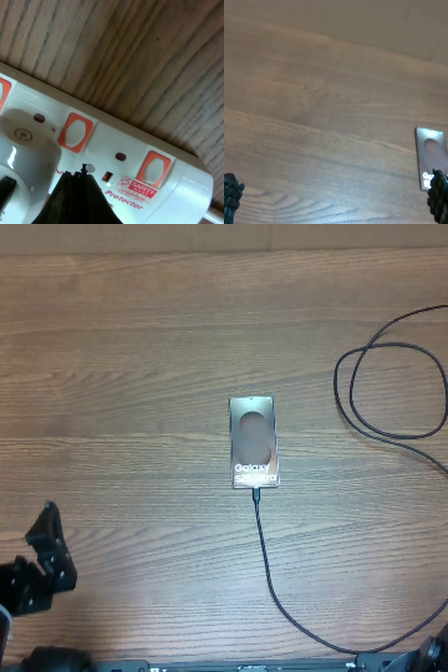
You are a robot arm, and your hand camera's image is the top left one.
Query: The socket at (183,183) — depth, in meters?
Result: Depth: 0.131 m.
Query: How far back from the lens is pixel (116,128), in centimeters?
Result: Depth: 12.4 cm.
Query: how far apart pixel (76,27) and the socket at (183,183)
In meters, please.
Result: 0.115 m or so.
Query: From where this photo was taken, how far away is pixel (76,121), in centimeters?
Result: Maybe 11.8 cm.
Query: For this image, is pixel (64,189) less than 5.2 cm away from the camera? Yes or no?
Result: No
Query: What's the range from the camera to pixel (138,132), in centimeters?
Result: Maybe 13.5 cm.
